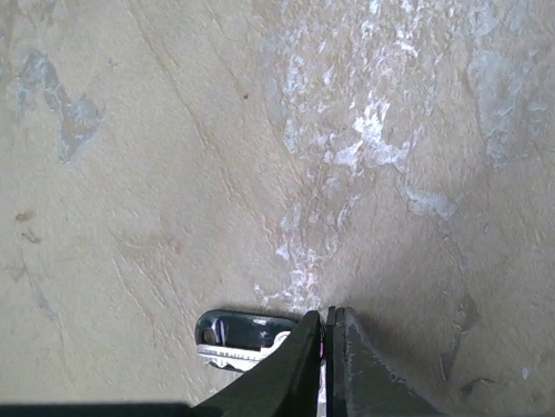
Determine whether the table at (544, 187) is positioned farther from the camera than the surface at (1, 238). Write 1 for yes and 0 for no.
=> 0
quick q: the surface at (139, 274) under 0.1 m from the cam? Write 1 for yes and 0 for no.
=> 0
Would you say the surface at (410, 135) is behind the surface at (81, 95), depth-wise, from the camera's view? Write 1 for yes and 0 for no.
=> 0
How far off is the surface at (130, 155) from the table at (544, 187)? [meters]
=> 0.153 m
